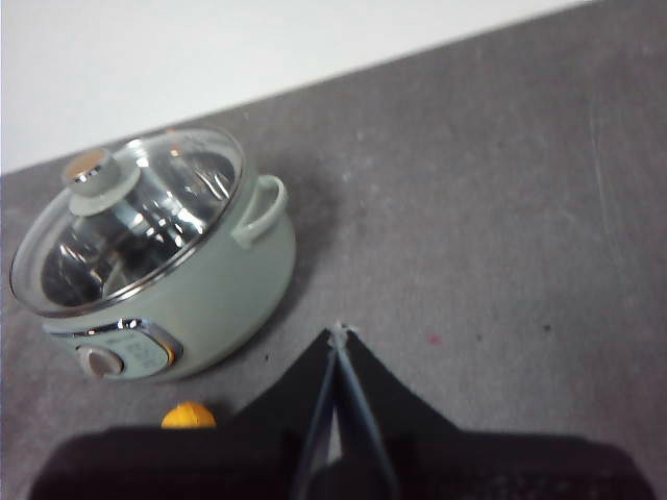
Of point 265,263 and point 472,394, which sits deeper in the scene? Tell me briefly.
Answer:
Of point 265,263 and point 472,394, the one farther from the camera is point 265,263.
Of point 487,23 and point 78,317, which sits deeper in the scene? Tell me briefly.
Answer:
Of point 487,23 and point 78,317, the one farther from the camera is point 487,23.
Of point 270,278 and point 346,48, which sits deeper in the scene? Tell me briefly.
Answer:
Of point 270,278 and point 346,48, the one farther from the camera is point 346,48.
Estimate depth: point 70,286. Tell me briefly.
Answer:
The camera is separated from point 70,286 by 17.4 inches.
Let me check the distance from point 487,23 to point 346,48. Tell me briefly.
Answer:
Between point 487,23 and point 346,48, the distance is 8.4 inches.
What is the Euclidean distance between point 472,394 and point 265,263? Tell me briefly.
Answer:
The distance separating point 472,394 and point 265,263 is roughly 8.2 inches.
How far would I have to move to get from point 270,278 to point 78,317 in a straight line? Tell me briefly.
Answer:
Point 270,278 and point 78,317 are 6.2 inches apart.
